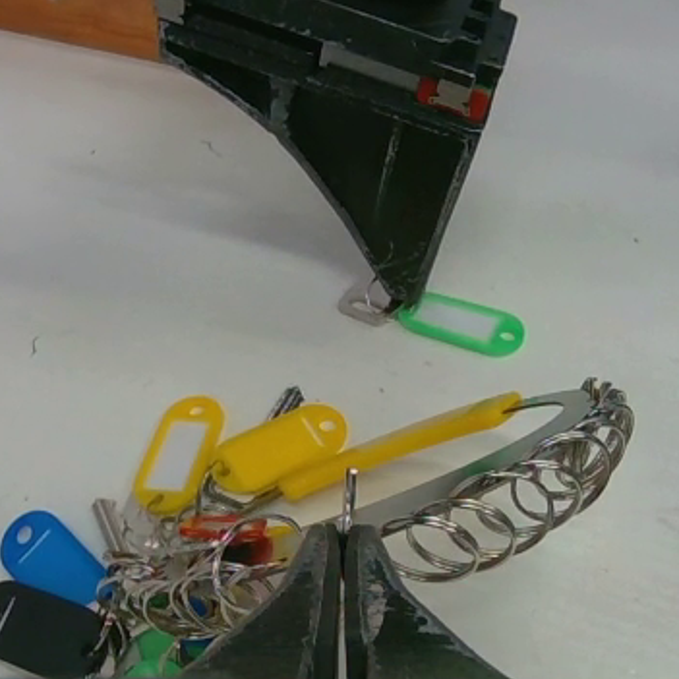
Operator: If the blue tag at 45,560 is towed to the left on screen, is it being pulled toward the yellow tag at 302,436?
Robot: no
Operator: If the yellow tag at 302,436 were moved to the other side of the black tag at 41,633, which way would it travel in the picture, right or left?
Robot: left
Operator: Were the photo printed and hung upside down on a wall, which of the yellow tag at 302,436 or the blue tag at 45,560 would be seen nearer the ceiling?
Robot: the blue tag
Operator: Suppose a robot must pull the black tag at 41,633, not push it, so it ends up further off-centre in the image. Which side of the black tag at 41,633 should the gripper hold, left or right?
Robot: left
